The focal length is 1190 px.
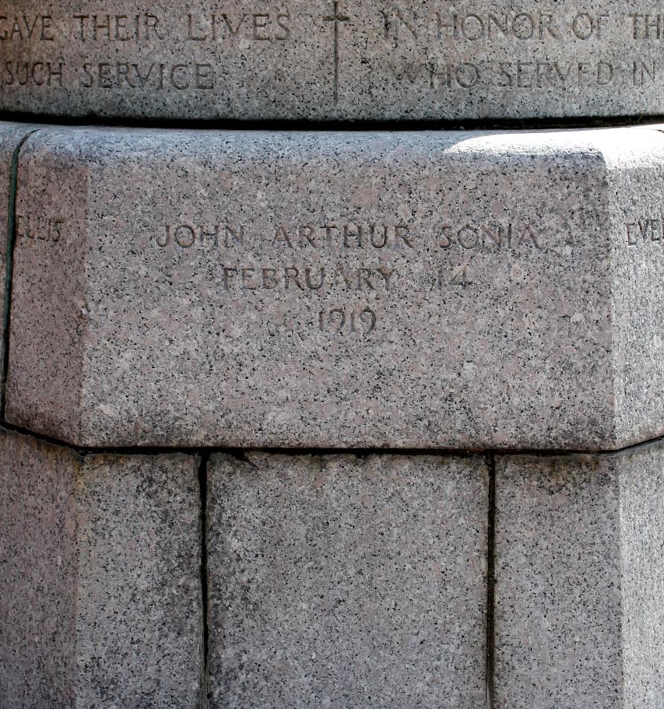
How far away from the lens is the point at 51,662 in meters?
2.78

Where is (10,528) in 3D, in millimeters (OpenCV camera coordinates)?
(-777, 422, 2880)

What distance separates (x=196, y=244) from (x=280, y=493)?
0.59 metres

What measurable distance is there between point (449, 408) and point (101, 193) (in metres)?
0.88

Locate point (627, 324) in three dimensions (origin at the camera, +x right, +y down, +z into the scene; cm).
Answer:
(65, -7, 260)

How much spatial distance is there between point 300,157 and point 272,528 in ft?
2.72

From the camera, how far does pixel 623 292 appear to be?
258 cm

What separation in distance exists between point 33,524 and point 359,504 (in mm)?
779

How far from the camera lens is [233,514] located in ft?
8.80

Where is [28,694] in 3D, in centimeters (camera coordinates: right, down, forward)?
(-73, 82, 287)

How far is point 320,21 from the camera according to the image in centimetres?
269

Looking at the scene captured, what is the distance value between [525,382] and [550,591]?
491 mm

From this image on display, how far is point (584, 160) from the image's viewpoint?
99.4 inches

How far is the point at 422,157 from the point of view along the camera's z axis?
253 cm

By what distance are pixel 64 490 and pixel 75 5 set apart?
3.72 ft

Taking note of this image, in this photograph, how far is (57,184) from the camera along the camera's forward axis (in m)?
2.60

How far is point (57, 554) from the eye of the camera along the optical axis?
8.96ft

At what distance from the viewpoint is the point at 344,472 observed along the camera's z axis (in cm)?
265
